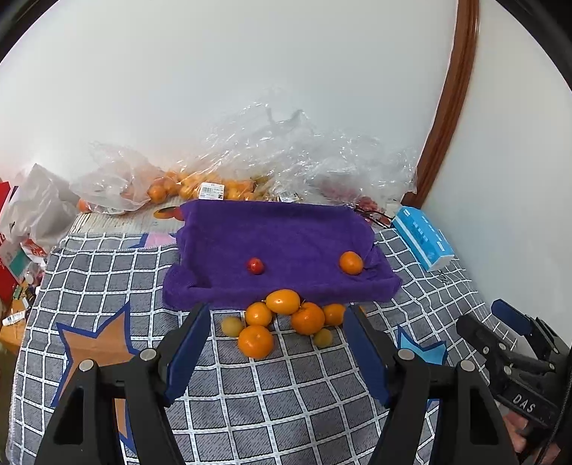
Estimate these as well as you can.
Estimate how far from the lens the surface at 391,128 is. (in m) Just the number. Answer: 0.570
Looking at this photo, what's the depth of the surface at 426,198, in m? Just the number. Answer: 0.690
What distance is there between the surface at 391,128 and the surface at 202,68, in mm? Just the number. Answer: 514
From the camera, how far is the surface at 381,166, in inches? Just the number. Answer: 22.6
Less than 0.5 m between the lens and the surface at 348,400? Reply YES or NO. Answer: YES
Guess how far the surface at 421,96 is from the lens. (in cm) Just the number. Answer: 51.4
